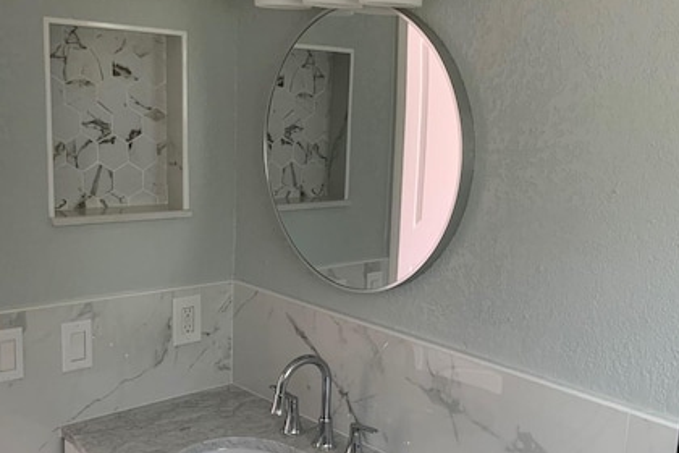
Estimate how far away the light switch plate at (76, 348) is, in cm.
198.6
